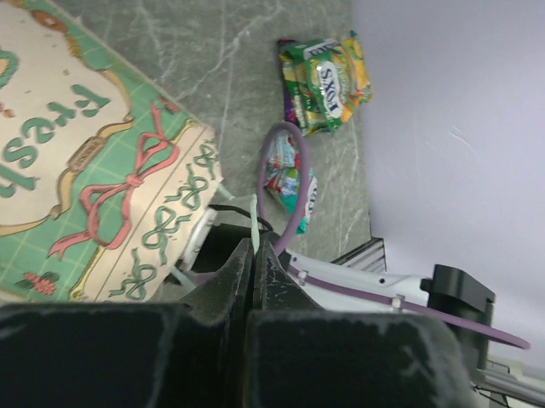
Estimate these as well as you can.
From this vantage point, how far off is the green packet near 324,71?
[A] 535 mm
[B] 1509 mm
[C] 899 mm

A

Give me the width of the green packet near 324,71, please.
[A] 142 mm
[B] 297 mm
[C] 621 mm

A

